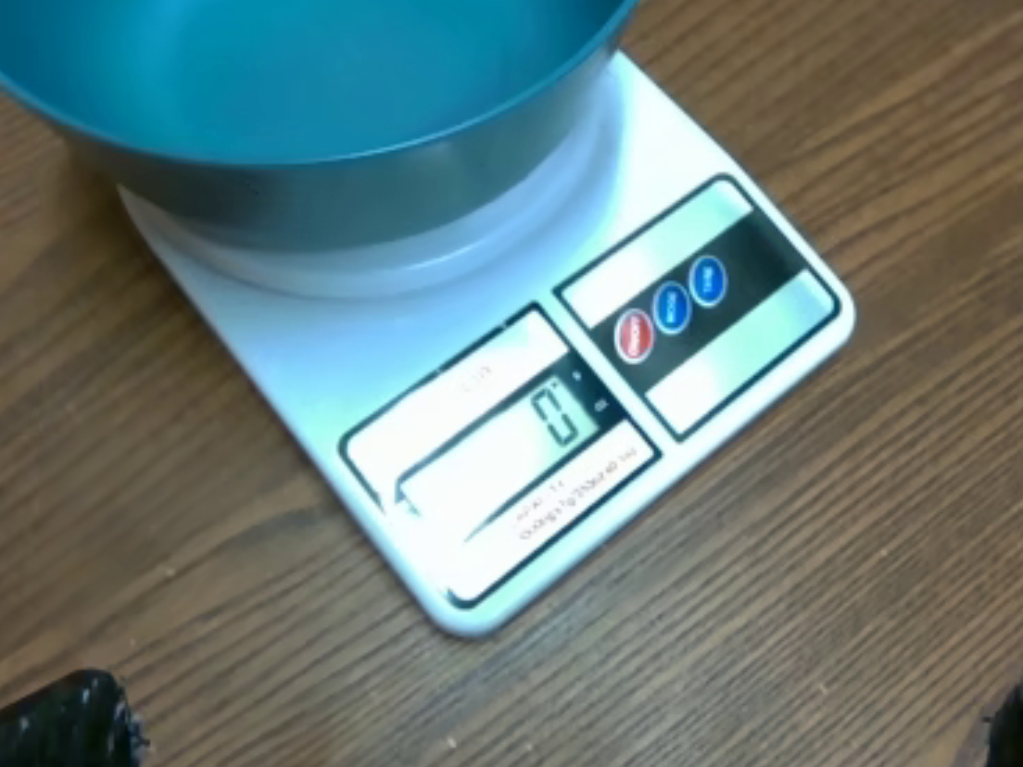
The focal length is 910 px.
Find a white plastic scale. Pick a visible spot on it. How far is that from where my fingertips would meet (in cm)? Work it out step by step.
Where the fingertips would meet: pixel (567, 725), depth ≈ 9.5 cm
White plastic scale: pixel (507, 365), depth ≈ 24.5 cm
Forward = object depth - fingertip depth = 24.5 - 9.5 = 15.0 cm
Right of the fingertips ≈ -1.8 cm
Down from the fingertips ≈ -4.5 cm
Distance = √(forward² + right² + down²) = √(15.0² + (-1.8)² + (-4.5)²) = 15.8 cm
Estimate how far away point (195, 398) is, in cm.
25.8
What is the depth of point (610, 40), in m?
0.190
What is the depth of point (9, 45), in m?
0.200
